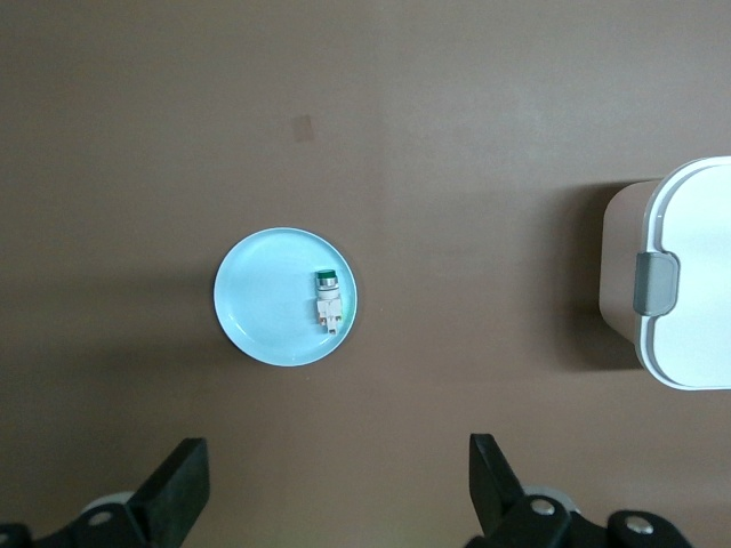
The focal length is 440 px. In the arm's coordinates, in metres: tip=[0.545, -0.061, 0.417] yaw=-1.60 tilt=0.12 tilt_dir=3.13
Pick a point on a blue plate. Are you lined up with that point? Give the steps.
Blue plate: pixel (265, 299)
Going straight down, the gripper lands at: (360, 260)
Offset right in the picture ~ -0.126 m
Offset up in the picture ~ -0.049 m
Picture right, in the arm's axes = (cos(yaw), sin(yaw)) = (cos(-1.60), sin(-1.60)) = (-0.029, -1.000)
Picture up, in the arm's axes = (-sin(yaw), cos(yaw)) = (1.000, -0.029)
Move = offset right * picture right + offset up * picture up = -0.126 * (-0.029, -1.000) + (-0.049) * (1.000, -0.029) = (-0.045, 0.127) m
New position = tip + move = (0.545, -0.061) + (-0.045, 0.127) = (0.500, 0.066) m
Length of the move = sqrt((-0.045)**2 + 0.127**2) = 0.135 m
Lined up (within 0.02 m)? 0.135 >= 0.02, so no
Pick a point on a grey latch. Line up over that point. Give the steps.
Grey latch: pixel (658, 268)
Going straight down, the gripper lands at: (360, 260)
Offset right in the picture ~ 0.296 m
Offset up in the picture ~ 0.010 m
Picture right, in the arm's axes = (cos(yaw), sin(yaw)) = (cos(-1.60), sin(-1.60)) = (-0.029, -1.000)
Picture up, in the arm's axes = (-sin(yaw), cos(yaw)) = (1.000, -0.029)
Move = offset right * picture right + offset up * picture up = 0.296 * (-0.029, -1.000) + 0.010 * (1.000, -0.029) = (0.001, -0.296) m
New position = tip + move = (0.545, -0.061) + (0.001, -0.296) = (0.546, -0.357) m
Length of the move = sqrt(0.001**2 + (-0.296)**2) = 0.296 m
Lined up to begin with (within 0.02 m)? 0.296 >= 0.02, so no
